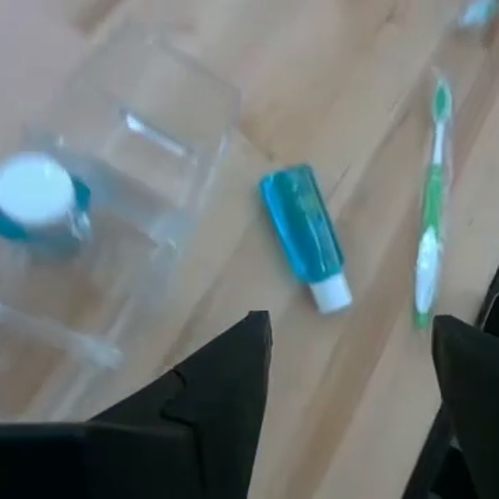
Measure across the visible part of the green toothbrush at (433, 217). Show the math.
Actual size ≈ 18.4 cm
Endpoints: (422, 329), (447, 82)
Size in pixels = √((447 − 422)² + (329 − 82)²) = 248 px
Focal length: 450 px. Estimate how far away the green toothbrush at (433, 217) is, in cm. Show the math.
Depth = focal length × actual size ÷ size in pixels = 450 × 18.4 ÷ 248 = 33.4 cm
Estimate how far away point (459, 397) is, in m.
0.091
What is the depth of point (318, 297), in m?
0.273
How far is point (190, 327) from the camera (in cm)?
25.3
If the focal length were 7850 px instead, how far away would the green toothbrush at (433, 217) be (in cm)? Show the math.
Depth = focal length × actual size ÷ size in pixels = 7850 × 18.4 ÷ 248 = 582.4 cm
